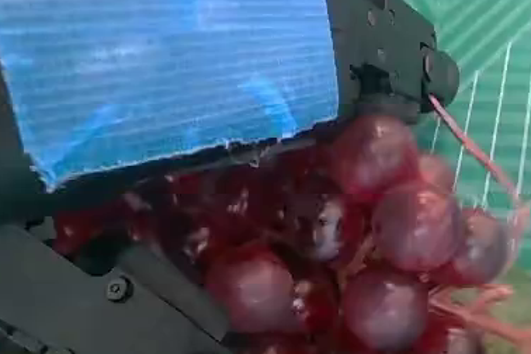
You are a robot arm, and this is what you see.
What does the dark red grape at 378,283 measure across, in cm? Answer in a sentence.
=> Edge to edge, the dark red grape at 378,283 spans 1.6 cm.
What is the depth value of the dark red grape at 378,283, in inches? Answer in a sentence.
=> The range from the camera to the dark red grape at 378,283 is 4.2 in.
